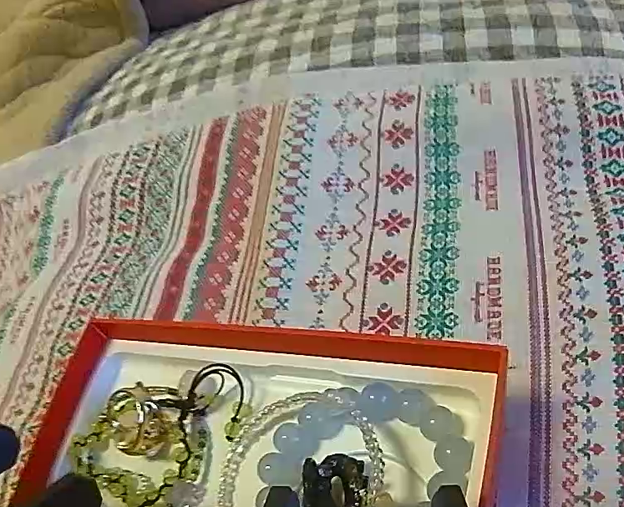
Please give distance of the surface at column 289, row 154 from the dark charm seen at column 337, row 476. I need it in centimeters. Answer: About 20.4 cm apart.
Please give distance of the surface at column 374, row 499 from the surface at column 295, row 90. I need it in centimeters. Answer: About 27.0 cm apart.
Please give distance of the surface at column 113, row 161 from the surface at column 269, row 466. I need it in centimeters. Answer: About 30.7 cm apart.
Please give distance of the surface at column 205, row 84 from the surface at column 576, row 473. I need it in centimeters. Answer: About 37.1 cm apart.
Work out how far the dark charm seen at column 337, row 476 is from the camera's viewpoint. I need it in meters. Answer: Roughly 0.151 m.
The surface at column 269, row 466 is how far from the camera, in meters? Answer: 0.163 m, roughly.
